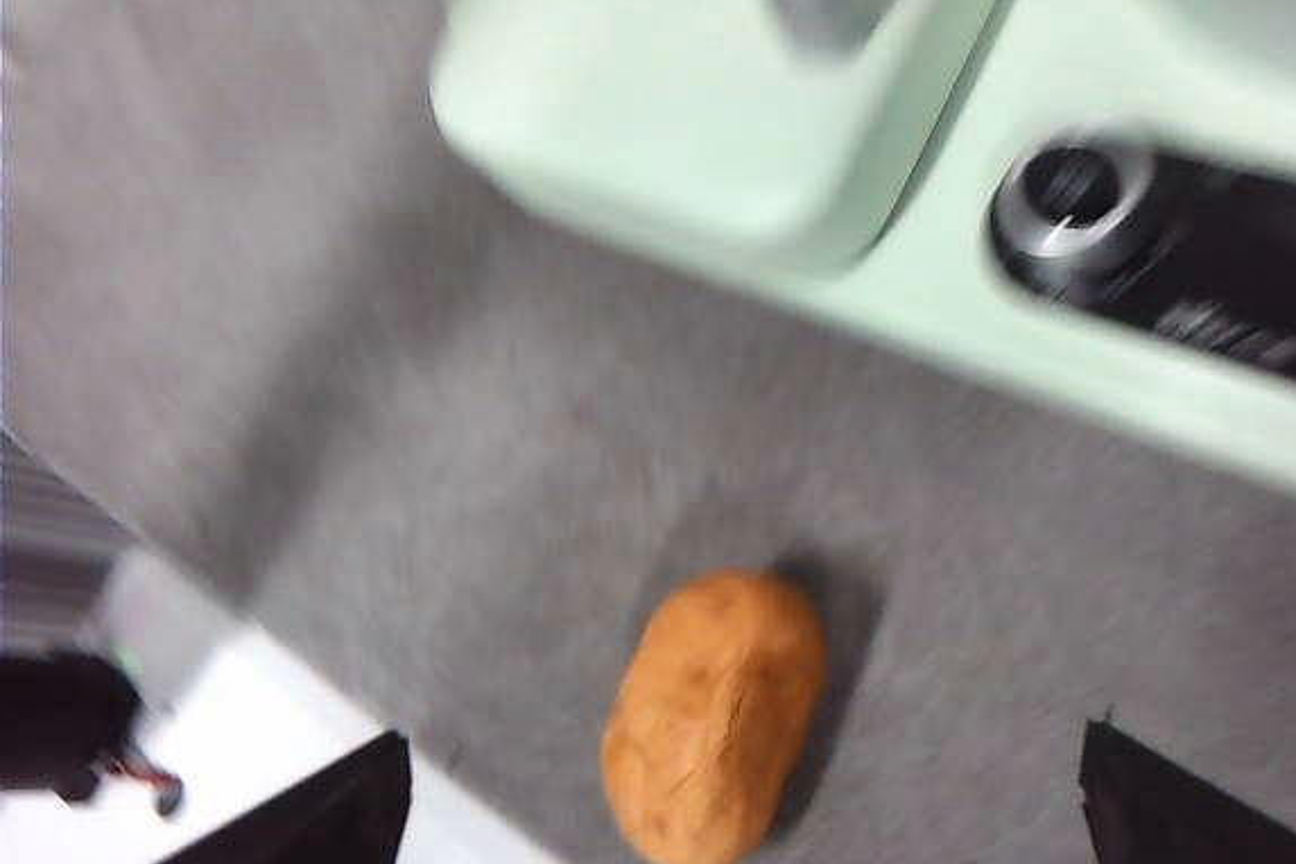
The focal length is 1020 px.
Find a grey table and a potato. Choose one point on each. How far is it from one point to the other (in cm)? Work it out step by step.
Grey table: pixel (455, 498), depth ≈ 40.5 cm
Potato: pixel (713, 715), depth ≈ 28.7 cm
Offset across the image ≈ 12.3 cm
Depth offset = 40.5 − 28.7 = 11.8 cm
Straight-line distance = √(offset across the image² + depth offset²) = √(12.3² + 11.8²) = 17.0 cm
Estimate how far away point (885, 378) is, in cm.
33.5
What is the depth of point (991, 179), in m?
0.27
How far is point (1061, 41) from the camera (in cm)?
27.3
